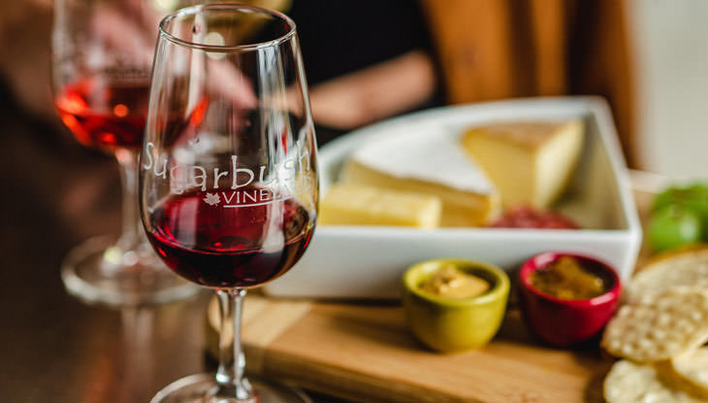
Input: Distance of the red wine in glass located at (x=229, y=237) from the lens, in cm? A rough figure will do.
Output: approx. 44 cm
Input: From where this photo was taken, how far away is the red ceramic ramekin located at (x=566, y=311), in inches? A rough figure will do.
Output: approx. 20 in
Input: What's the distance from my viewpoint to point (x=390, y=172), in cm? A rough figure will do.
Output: approx. 66 cm
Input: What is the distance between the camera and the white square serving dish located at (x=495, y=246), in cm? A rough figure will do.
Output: approx. 55 cm
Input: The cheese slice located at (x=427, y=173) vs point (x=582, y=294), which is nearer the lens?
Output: point (x=582, y=294)
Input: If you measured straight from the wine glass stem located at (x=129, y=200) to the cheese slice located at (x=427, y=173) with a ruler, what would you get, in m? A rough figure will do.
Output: approx. 0.17 m
